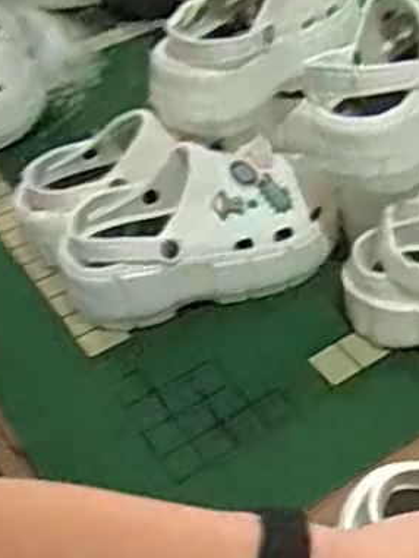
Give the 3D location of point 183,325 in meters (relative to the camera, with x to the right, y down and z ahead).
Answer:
(-0.022, 0.041, 0.726)

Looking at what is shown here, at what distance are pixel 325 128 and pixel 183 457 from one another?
27.9 cm

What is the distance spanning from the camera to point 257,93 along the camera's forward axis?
0.747 meters

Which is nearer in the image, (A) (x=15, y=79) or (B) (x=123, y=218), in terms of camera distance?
(B) (x=123, y=218)

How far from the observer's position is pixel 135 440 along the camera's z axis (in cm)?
65.3

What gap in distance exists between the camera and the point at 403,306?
645 mm

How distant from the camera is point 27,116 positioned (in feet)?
3.077

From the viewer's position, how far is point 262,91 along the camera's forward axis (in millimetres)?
751

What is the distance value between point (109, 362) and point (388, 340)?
0.787ft

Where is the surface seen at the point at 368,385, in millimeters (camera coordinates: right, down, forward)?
(130, 87, 665)

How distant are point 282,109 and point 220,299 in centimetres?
21.6

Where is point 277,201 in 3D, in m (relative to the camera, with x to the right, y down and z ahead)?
(0.058, -0.065, 0.707)

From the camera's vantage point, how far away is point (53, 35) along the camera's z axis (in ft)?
3.626

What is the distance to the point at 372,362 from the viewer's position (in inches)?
26.61

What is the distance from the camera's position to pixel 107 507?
0.380 metres

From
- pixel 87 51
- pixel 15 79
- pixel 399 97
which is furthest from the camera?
pixel 87 51

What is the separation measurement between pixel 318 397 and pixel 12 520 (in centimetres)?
34.0

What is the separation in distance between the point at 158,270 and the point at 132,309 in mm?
43

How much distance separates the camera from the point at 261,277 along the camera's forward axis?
28.17 inches

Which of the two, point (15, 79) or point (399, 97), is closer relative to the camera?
point (399, 97)

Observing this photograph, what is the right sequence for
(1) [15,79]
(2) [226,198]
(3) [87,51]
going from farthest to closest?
(3) [87,51] → (1) [15,79] → (2) [226,198]

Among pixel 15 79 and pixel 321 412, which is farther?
pixel 15 79

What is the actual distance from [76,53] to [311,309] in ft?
1.829
